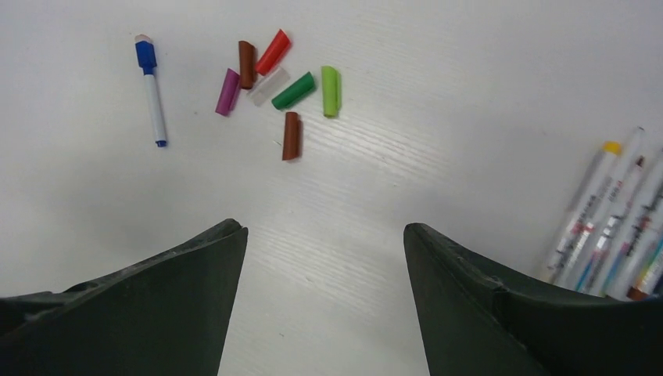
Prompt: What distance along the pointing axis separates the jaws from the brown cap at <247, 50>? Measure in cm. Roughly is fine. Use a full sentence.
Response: Measured along the approach axis, the fingertips are short of the brown cap at <247, 50> by 20 centimeters.

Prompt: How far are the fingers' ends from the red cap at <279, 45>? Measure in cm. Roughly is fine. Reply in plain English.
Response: Straight-line range from the fingertips to the red cap at <279, 45>: 20 centimeters.

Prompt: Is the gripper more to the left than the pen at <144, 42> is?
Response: nope

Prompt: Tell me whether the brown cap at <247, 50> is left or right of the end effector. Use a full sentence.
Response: To center on the brown cap at <247, 50>, the arm must translate left.

